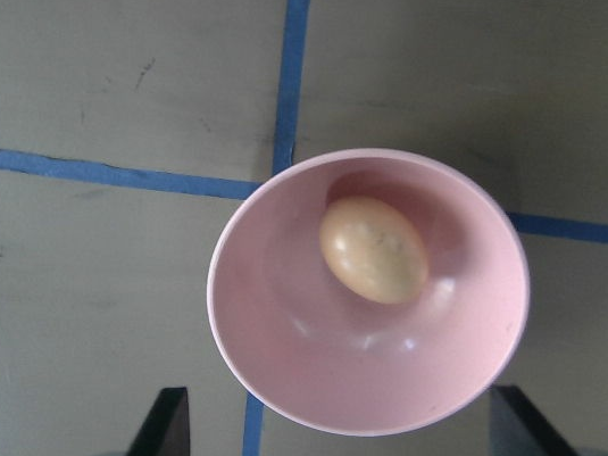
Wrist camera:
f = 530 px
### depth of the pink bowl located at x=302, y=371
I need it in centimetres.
26.2 centimetres or so.

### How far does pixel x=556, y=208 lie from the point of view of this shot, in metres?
I'd estimate 0.269 metres.

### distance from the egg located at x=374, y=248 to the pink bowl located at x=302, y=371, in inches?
They're about 2.9 inches apart.

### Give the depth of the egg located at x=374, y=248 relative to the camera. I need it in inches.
About 9.4 inches.

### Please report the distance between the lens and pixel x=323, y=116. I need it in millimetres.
About 256 millimetres.

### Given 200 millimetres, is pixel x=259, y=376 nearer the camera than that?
No

